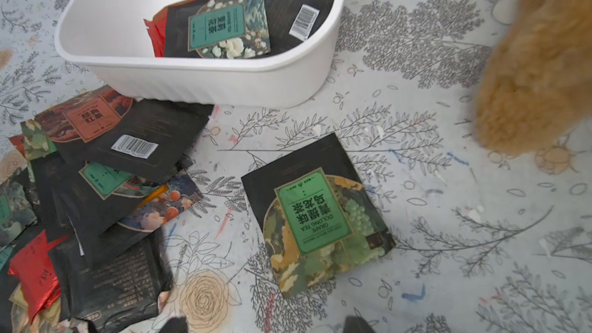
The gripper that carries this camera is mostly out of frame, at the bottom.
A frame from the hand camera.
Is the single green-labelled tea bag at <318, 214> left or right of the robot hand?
Right.
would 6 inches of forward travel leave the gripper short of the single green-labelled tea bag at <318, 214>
No.
